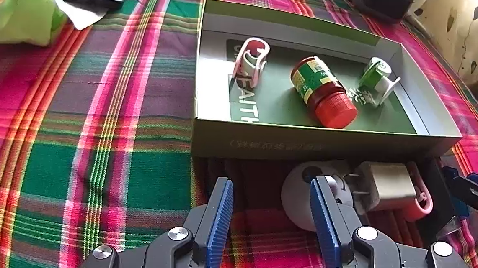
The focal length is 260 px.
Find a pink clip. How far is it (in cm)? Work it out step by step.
Location: (250, 60)
Opposite edges: (236, 56), (263, 67)
Size in the image = √((263 - 236)² + (67 - 56)²) = 29 px
Physical size ≈ 2.3 cm
Distance from the camera = focal length · physical size / size in the image = 260 · 2.3 / 29 = 20.6 cm
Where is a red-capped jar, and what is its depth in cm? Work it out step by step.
Location: (322, 93)
Opposite edges: (307, 106), (338, 81)
Size in the image = √((338 - 307)² + (106 - 81)²) = 40 px
Physical size ≈ 3.1 cm
Distance from the camera = focal length · physical size / size in the image = 260 · 3.1 / 40 = 20.1 cm
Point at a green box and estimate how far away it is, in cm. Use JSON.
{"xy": [422, 115], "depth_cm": 25.5}
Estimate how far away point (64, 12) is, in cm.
15.1
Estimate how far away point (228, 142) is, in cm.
14.3
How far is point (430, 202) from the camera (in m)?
0.161
